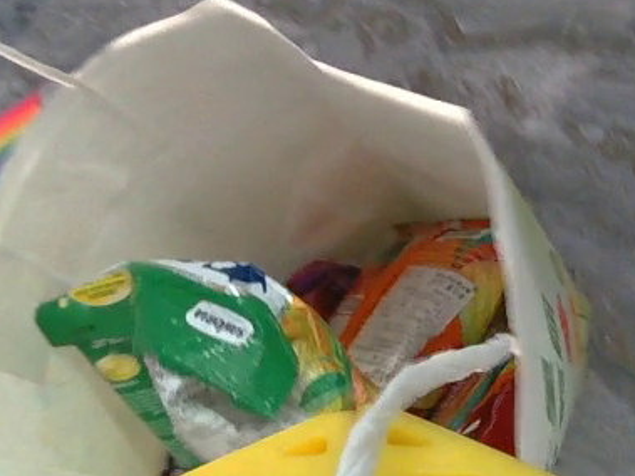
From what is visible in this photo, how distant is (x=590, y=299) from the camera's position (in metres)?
0.400

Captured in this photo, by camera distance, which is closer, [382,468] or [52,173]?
[382,468]

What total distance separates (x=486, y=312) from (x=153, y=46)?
172mm

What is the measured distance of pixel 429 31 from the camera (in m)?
0.516

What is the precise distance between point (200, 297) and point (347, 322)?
108 millimetres

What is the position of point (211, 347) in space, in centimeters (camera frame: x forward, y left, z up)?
(19.6, 3.1, -3.2)

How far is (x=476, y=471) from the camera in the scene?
0.238 ft

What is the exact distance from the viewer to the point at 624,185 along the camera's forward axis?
0.415 meters

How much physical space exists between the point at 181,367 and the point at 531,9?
16.36 inches

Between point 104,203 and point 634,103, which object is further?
point 634,103

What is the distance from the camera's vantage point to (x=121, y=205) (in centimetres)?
28.7

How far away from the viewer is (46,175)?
10.34 inches

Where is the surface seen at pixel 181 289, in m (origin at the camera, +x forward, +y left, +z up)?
(0.208, 0.042, -0.016)

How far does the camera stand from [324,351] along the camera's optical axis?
0.206 metres

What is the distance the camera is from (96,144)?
271 mm

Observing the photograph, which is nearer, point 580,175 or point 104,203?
point 104,203

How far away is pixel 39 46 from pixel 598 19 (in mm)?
566

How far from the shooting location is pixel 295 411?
19.4 cm

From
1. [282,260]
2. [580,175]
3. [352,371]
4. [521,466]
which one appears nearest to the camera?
[521,466]

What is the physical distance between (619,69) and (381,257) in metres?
0.228

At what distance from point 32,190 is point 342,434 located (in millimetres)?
215

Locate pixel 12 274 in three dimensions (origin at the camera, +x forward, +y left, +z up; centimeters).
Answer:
(25.8, 11.7, -1.4)

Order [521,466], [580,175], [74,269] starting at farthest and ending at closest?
[580,175], [74,269], [521,466]
